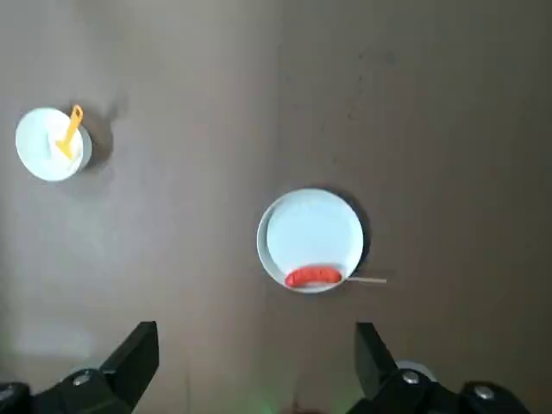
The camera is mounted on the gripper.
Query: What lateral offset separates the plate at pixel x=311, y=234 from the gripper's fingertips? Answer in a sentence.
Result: Measured sideways from the fingers, the position of the plate at pixel x=311, y=234 is 2.7 inches to the right.
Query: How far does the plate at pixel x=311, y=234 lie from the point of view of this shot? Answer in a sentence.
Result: The range from the camera to the plate at pixel x=311, y=234 is 23.3 inches.
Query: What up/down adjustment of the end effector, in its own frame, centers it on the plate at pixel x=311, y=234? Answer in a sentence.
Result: The up/down offset of the plate at pixel x=311, y=234 from the tool axis, in the end effector's frame, is 1.6 inches down.
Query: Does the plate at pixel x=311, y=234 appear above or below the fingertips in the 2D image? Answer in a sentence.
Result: The plate at pixel x=311, y=234 appears above the fingertips in the 2D image.
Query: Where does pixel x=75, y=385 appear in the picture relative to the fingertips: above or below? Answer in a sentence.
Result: Pixel x=75, y=385 appears below the fingertips in the picture.
